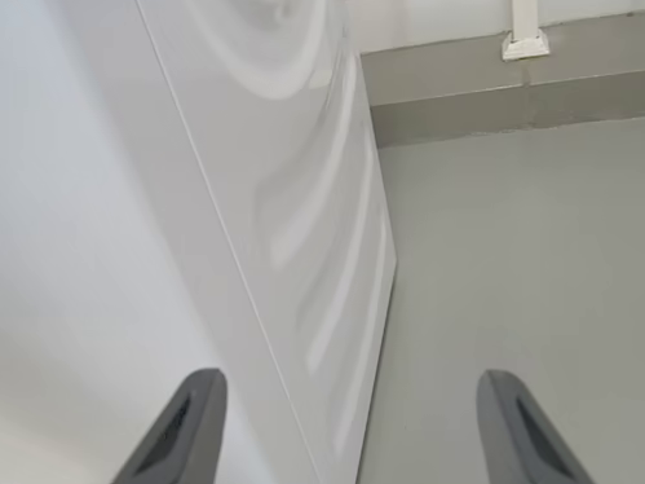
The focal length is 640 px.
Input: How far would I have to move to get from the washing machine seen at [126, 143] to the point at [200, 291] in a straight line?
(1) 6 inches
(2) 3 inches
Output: (2) 3 inches
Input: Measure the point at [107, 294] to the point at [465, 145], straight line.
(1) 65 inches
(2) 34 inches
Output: (2) 34 inches
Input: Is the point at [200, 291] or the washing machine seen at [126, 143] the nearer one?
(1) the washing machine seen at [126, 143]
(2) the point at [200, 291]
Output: (1) the washing machine seen at [126, 143]
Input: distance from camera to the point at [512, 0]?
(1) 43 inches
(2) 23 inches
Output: (1) 43 inches
